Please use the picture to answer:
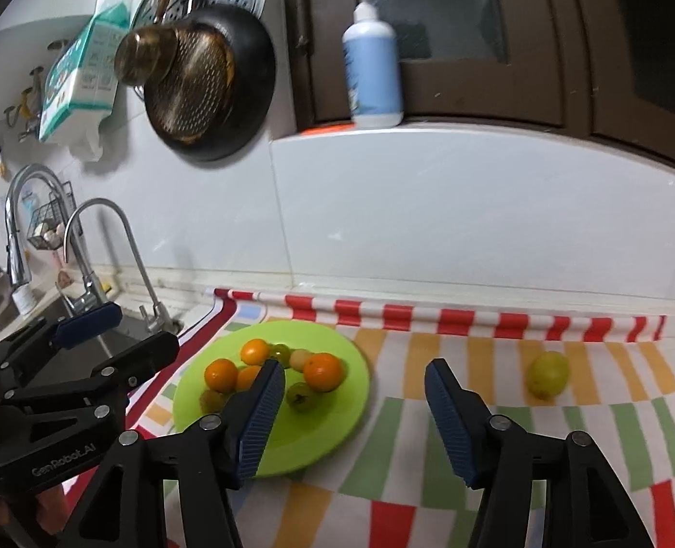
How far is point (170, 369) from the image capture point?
0.346m

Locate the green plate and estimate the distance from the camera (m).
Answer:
(346, 406), 0.267 m

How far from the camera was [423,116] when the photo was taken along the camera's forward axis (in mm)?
331

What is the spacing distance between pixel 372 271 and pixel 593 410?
0.324 m

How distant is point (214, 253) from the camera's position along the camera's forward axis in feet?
1.501

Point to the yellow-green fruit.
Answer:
(548,373)

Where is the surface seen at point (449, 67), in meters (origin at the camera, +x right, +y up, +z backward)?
(0.135, 0.261, -0.288)

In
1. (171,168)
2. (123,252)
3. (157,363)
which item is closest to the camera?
(157,363)

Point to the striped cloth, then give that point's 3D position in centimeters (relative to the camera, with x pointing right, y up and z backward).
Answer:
(404,443), at (6.0, -15.4, -23.5)

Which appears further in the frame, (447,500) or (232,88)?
(232,88)

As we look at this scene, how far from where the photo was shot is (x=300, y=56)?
12.99 inches

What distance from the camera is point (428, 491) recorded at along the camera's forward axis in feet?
0.612

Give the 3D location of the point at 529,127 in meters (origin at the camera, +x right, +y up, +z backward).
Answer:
(0.237, 0.188, -0.284)

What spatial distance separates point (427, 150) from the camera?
0.289 metres

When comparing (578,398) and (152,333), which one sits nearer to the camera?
(578,398)

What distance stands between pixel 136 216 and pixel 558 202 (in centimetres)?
68.4

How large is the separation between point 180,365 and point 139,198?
0.330 meters

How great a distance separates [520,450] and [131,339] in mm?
596

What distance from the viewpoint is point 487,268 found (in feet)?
1.080

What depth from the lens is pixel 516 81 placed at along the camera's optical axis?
26.3 cm
